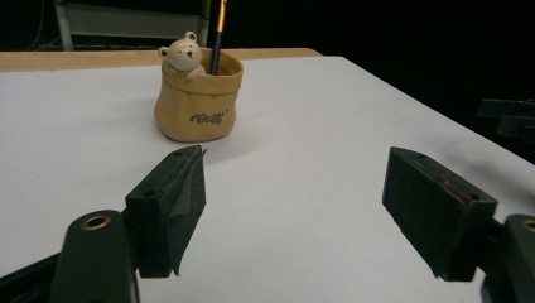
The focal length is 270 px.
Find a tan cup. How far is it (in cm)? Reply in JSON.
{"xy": [196, 104], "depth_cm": 25.8}
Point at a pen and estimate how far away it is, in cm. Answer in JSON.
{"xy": [216, 49], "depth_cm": 28.8}
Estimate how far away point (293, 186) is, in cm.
27.7
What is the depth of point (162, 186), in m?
0.07
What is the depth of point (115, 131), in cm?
27.0
